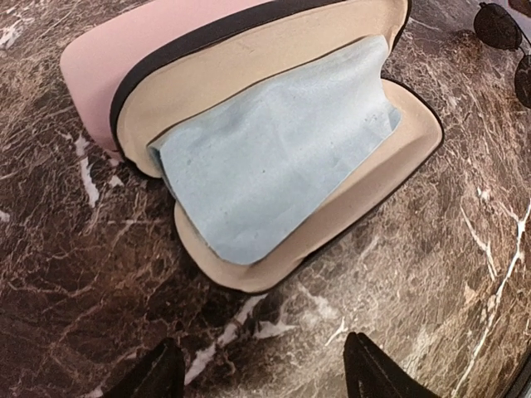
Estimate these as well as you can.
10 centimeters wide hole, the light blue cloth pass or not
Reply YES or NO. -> YES
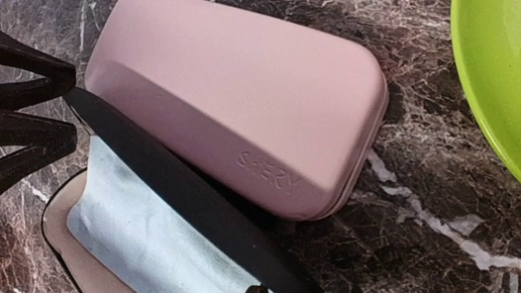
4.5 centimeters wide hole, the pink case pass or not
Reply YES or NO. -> NO
